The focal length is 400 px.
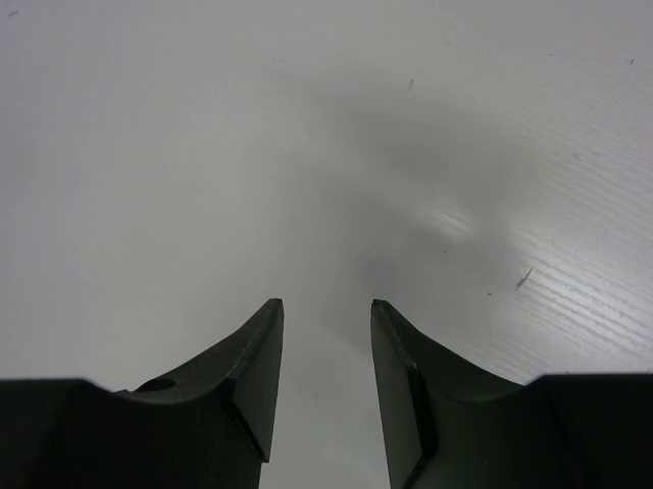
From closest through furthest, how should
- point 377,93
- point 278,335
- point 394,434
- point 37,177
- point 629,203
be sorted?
point 394,434
point 278,335
point 629,203
point 377,93
point 37,177

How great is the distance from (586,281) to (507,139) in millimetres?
90

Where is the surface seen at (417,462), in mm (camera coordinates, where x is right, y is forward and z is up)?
(15, 69, -37)

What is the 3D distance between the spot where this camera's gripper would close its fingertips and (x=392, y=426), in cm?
5.7

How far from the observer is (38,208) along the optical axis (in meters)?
0.356

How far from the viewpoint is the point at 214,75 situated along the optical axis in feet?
0.937

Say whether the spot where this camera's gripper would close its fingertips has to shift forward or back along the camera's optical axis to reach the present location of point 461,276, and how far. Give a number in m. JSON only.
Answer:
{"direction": "forward", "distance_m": 0.090}

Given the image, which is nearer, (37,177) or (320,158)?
(320,158)

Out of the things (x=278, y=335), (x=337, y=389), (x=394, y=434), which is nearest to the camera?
(x=394, y=434)

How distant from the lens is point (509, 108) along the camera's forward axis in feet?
0.736

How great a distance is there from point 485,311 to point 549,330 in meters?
0.036

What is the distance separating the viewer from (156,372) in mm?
323

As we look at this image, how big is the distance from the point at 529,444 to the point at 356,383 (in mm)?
239

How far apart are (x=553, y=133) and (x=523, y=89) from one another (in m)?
0.030

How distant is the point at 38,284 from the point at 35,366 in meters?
0.078

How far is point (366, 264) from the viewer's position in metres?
0.258

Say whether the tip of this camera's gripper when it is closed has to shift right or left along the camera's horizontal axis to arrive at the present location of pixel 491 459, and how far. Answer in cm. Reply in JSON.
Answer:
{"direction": "right", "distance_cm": 2.1}

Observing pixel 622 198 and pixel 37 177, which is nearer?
pixel 622 198

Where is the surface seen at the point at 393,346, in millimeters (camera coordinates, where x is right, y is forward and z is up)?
(14, 95, -23)

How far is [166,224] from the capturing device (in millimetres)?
309

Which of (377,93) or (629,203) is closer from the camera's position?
(629,203)

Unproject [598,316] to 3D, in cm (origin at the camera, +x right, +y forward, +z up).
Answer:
(14.4, 21.7, -3.7)

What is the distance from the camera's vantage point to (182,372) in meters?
0.082

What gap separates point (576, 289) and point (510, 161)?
0.262 feet

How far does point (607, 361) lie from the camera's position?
0.710 ft

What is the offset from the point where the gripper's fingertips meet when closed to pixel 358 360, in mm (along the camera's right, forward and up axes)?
(19, 115, -51)

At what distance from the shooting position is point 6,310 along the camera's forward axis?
0.379 meters
